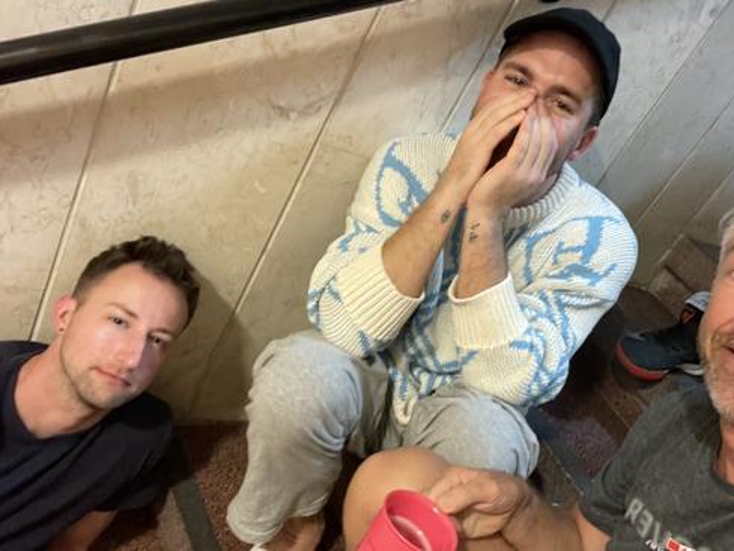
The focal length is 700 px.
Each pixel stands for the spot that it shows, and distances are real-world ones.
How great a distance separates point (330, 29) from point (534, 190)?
41cm

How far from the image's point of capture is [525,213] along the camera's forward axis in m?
1.18

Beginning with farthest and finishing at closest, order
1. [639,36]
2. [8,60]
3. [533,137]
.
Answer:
[639,36], [533,137], [8,60]

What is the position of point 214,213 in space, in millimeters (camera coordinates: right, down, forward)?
(-260, -107, 1211)

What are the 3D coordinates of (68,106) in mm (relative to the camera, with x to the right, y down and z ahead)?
(-411, -234, 990)

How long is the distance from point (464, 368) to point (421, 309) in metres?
0.14

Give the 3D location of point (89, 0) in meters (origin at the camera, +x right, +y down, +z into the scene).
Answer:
(-0.35, -0.35, 0.90)

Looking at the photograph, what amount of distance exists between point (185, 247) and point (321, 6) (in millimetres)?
504

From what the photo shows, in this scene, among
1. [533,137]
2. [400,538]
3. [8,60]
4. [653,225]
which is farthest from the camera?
[653,225]

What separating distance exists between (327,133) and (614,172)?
75cm

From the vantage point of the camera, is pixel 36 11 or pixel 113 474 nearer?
pixel 36 11

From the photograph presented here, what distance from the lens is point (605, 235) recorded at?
1193 millimetres

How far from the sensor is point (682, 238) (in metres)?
1.85

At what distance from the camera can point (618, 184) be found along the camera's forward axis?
161 cm

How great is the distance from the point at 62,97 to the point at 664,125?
1216 mm

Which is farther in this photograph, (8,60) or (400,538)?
(8,60)

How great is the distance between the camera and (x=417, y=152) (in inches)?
47.4

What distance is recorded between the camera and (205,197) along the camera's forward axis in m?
1.18

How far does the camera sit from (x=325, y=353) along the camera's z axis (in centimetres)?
114

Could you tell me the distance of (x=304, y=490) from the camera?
113 cm

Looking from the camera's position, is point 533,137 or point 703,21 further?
point 703,21

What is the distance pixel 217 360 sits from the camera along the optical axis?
1.45 m

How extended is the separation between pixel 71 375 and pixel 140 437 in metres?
0.21
